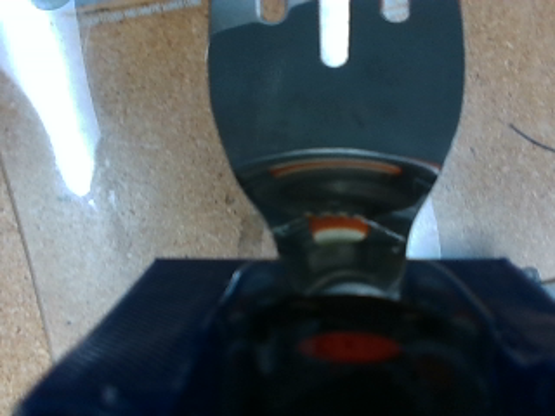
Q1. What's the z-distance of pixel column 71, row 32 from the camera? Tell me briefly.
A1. The depth of pixel column 71, row 32 is 24.4 centimeters.

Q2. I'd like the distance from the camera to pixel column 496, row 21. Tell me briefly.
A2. Looking through the camera, pixel column 496, row 21 is about 25.4 centimeters away.

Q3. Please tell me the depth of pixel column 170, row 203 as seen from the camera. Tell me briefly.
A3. The distance between the lens and pixel column 170, row 203 is 25.2 centimeters.

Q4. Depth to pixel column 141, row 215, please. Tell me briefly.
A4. Pixel column 141, row 215 lies at roughly 25.2 centimeters from the camera.

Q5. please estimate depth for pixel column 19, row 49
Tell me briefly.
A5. Looking through the camera, pixel column 19, row 49 is about 24.3 centimeters away.

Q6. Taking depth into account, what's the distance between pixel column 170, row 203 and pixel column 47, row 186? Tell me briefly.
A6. The distance separating pixel column 170, row 203 and pixel column 47, row 186 is roughly 5.7 centimeters.

